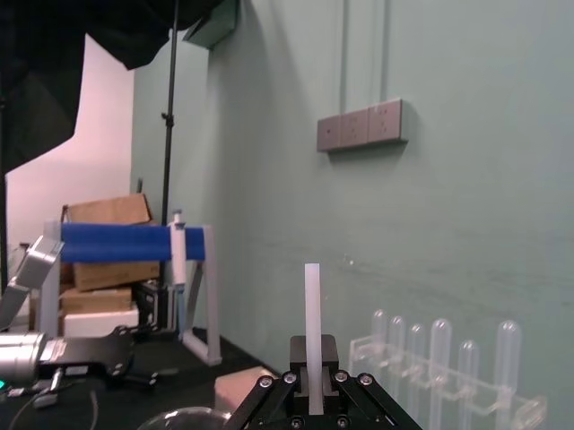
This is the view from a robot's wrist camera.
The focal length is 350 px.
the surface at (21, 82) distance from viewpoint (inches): 43.2
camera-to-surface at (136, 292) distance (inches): 71.0
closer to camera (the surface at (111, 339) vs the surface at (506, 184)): surface at (111, 339)
